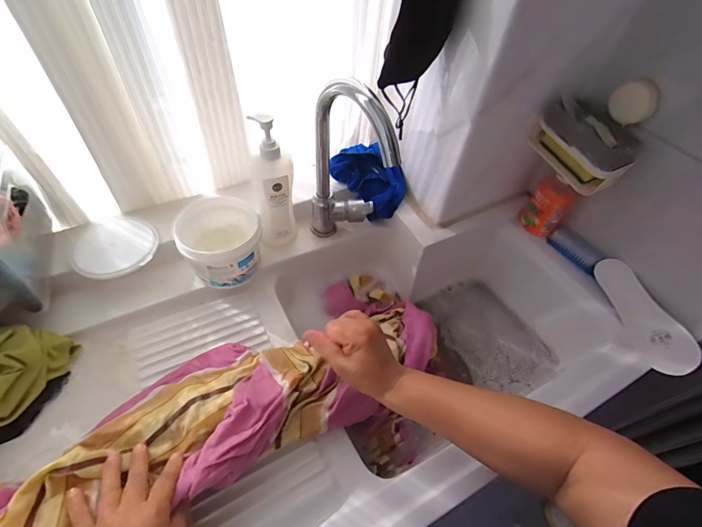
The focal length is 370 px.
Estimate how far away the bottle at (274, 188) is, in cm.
61.3
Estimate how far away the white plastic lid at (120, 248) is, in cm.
60.8
